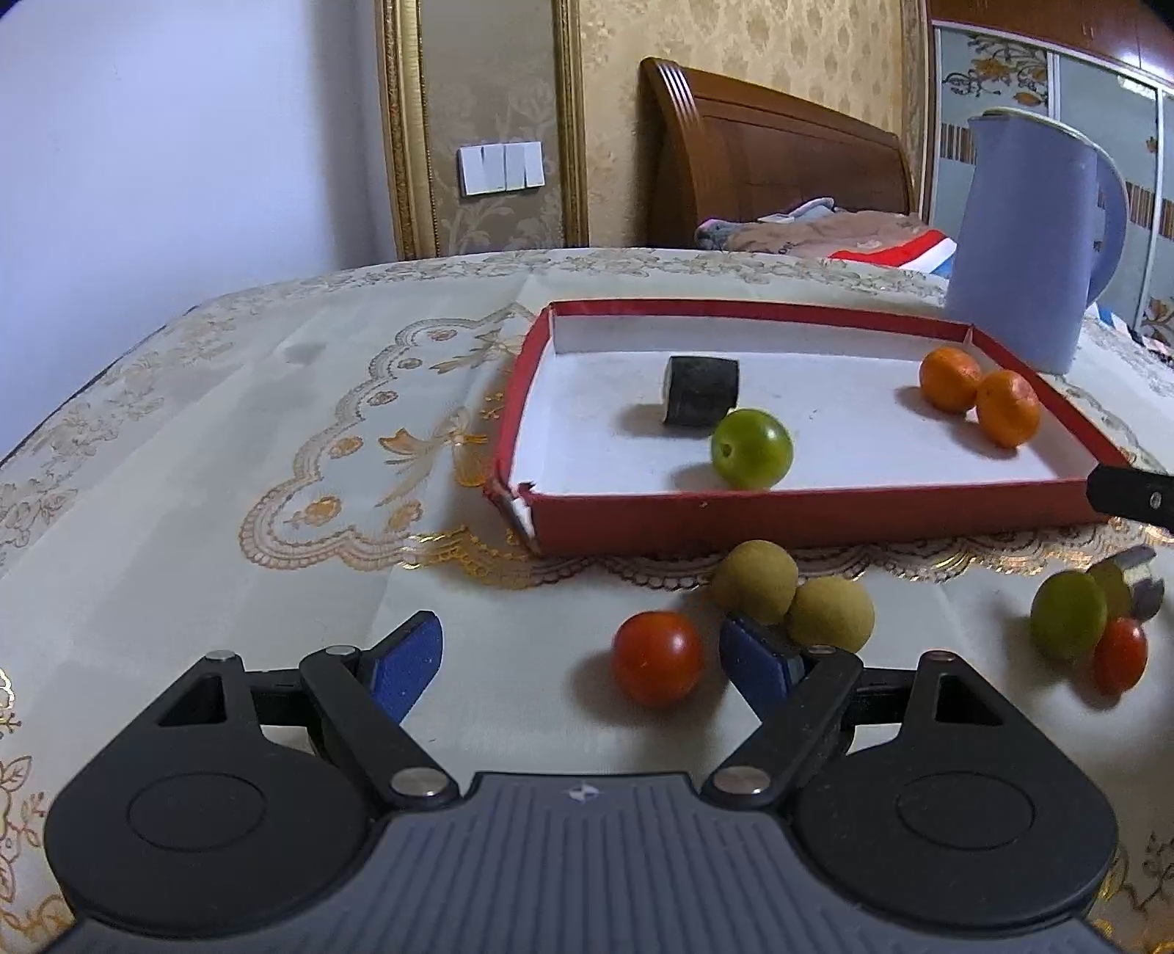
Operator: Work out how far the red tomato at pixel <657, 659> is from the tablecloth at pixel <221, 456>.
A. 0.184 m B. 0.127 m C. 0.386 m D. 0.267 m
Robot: D. 0.267 m
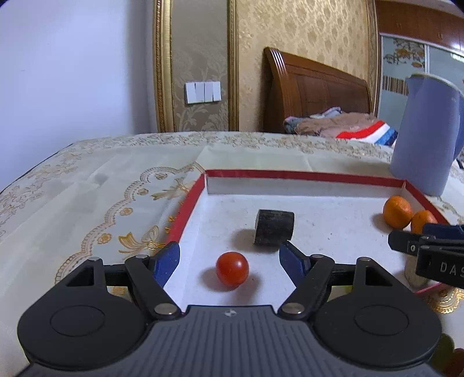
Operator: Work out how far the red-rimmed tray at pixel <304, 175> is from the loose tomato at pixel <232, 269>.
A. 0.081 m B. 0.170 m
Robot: B. 0.170 m
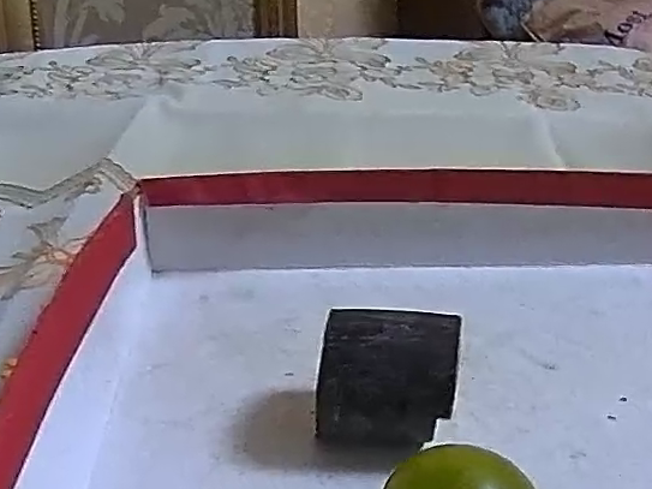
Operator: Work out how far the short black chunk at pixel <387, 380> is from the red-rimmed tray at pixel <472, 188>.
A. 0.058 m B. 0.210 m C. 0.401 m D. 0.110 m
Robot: D. 0.110 m
